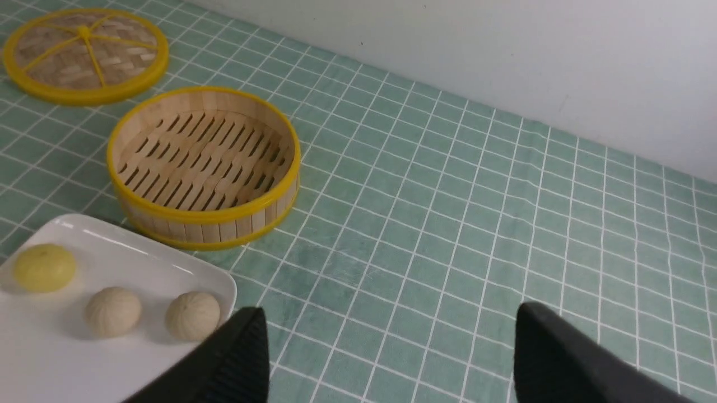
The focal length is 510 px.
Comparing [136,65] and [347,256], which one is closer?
[347,256]

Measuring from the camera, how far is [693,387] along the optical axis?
580mm

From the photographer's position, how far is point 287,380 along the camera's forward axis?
0.516 metres

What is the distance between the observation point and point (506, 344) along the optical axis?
58.0cm

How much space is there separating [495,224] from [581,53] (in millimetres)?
290

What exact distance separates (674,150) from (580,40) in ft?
0.805

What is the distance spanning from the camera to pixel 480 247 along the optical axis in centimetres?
66.5

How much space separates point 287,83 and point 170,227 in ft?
1.154

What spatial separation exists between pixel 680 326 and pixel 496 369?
258 millimetres

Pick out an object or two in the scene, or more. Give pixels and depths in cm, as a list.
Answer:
- plate [68, 357]: 49.5 cm

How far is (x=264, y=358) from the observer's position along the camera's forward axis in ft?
0.375

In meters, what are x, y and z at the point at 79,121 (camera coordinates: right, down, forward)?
(-0.397, -0.122, 0.699)

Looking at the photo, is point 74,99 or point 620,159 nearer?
point 74,99

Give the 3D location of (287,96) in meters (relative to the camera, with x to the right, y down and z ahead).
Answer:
(-0.130, -0.179, 0.799)

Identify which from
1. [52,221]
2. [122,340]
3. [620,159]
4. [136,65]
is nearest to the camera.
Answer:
[122,340]

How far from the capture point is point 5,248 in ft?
1.847

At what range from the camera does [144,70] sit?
29.57 inches

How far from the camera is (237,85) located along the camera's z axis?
79.7cm
